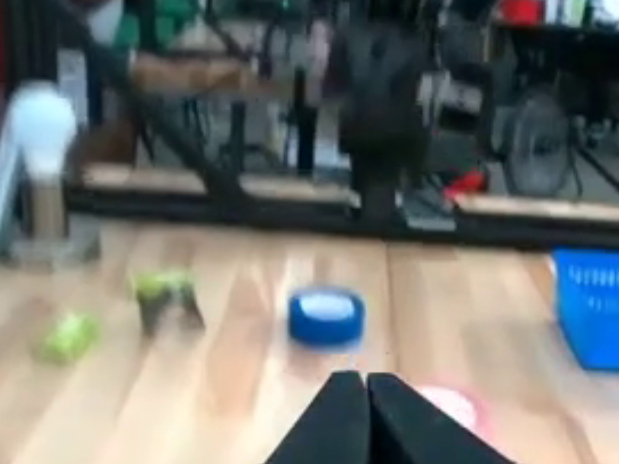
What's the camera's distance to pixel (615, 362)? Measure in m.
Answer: Around 0.552 m.
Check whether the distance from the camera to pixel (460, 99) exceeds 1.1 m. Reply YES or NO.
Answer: NO
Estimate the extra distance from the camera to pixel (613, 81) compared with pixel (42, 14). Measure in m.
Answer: Just about 3.127 m.
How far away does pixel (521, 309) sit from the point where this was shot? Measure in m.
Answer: I'd estimate 0.652 m.
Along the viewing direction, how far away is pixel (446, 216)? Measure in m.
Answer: About 0.801 m from the camera.
